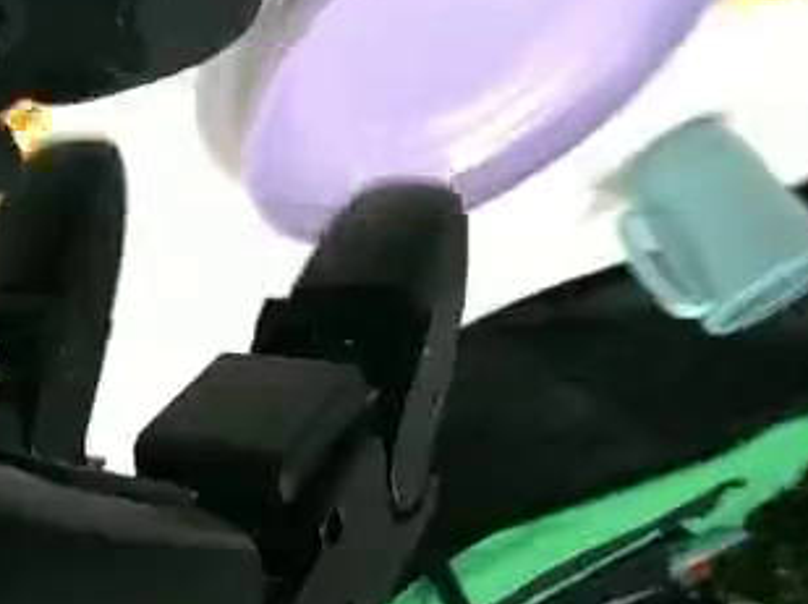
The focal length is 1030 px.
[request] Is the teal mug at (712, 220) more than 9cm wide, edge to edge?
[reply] Yes
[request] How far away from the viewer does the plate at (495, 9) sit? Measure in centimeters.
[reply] 36.4cm
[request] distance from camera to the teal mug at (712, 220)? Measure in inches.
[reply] 20.7in
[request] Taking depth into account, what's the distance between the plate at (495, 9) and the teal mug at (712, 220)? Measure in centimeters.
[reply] 22.7cm
